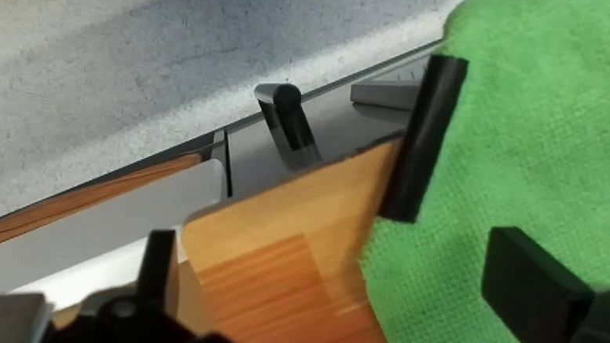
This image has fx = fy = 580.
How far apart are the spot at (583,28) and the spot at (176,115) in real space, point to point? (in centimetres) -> 61.9 cm
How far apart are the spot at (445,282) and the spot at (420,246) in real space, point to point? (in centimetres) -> 1.3 cm
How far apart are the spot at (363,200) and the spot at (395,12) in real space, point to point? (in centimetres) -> 59.7 cm
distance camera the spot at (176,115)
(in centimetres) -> 73.8 cm
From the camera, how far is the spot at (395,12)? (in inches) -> 29.0 in
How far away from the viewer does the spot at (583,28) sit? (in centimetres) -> 17.0 cm
